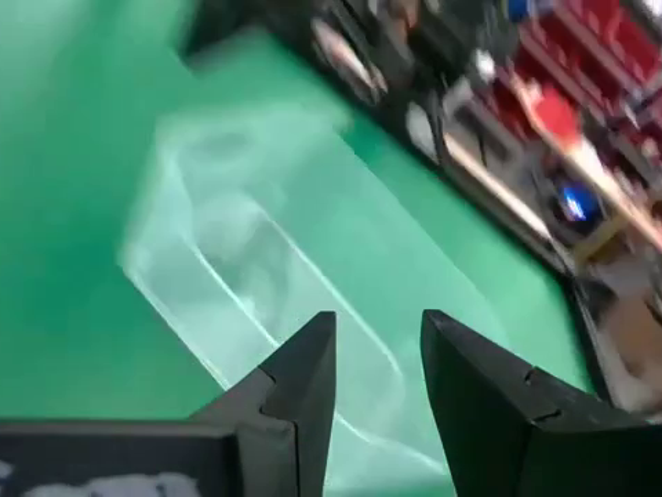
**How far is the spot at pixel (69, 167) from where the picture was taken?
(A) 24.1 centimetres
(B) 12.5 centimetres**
A

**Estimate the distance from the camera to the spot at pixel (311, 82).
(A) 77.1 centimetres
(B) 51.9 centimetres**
B

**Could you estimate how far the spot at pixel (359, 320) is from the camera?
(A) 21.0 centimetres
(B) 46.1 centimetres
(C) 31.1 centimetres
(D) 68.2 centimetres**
C

